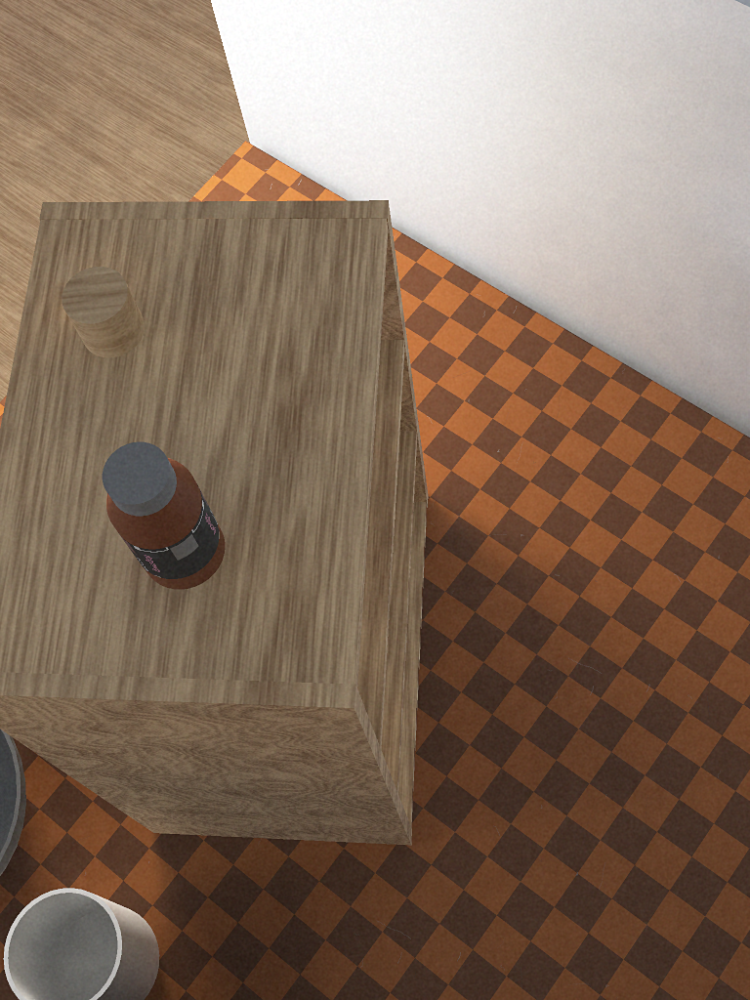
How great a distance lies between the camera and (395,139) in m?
1.11

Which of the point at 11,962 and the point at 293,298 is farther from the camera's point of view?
the point at 11,962

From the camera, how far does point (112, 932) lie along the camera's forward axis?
97.6 centimetres

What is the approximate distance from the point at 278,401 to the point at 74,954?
1.686 feet

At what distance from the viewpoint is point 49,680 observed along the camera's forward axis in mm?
633

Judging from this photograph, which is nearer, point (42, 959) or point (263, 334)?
point (263, 334)

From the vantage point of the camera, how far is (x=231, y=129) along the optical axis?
84.15 inches

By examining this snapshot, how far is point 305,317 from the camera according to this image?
0.70 m

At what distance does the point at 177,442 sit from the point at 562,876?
0.48m

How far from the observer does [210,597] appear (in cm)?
64.3

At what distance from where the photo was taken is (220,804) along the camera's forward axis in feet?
2.86

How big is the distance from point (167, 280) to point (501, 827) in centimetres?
49.8

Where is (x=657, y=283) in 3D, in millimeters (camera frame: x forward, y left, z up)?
(1024, -221, 169)

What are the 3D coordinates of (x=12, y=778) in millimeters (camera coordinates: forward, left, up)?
(1005, 278, -214)

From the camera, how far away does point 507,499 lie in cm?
109.0

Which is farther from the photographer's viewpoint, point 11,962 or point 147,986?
point 147,986

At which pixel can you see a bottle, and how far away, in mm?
[162, 516], 580 mm

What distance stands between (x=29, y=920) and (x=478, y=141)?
666 mm
